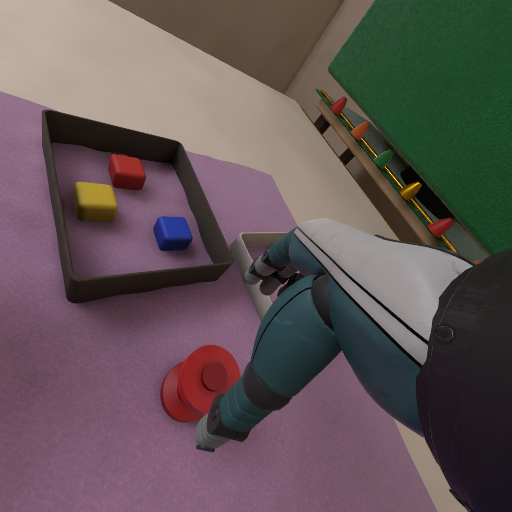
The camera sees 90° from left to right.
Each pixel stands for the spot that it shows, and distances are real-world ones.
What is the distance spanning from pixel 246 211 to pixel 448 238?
769 mm

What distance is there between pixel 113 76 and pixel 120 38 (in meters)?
0.166

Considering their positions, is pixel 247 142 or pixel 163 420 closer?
pixel 163 420

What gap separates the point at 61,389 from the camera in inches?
7.16

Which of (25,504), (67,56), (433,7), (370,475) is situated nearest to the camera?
(25,504)

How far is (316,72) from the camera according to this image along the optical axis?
1754mm

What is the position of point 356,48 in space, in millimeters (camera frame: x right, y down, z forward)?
(346, -714, 878)

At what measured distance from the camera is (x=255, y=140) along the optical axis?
1.984 ft

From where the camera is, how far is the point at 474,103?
2.179 ft

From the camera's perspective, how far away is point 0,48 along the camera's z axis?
327 mm

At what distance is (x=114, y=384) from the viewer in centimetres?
20.0

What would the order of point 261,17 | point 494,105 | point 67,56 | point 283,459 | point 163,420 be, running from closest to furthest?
1. point 163,420
2. point 283,459
3. point 67,56
4. point 494,105
5. point 261,17

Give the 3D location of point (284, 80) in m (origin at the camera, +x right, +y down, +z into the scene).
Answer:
(0.209, -1.289, 1.873)

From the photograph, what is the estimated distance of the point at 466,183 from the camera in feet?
2.253

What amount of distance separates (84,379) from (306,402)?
0.220 m

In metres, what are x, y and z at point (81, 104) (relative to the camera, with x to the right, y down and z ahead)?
(-0.241, -0.209, 0.352)

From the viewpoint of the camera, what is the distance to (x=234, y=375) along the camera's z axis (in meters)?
0.203

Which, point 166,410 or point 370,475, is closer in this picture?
point 166,410

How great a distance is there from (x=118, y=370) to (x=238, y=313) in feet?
0.438

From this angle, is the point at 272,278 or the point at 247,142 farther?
the point at 247,142

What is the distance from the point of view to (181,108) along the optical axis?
496mm

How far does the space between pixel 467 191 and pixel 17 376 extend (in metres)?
0.929

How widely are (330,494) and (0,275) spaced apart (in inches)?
13.68
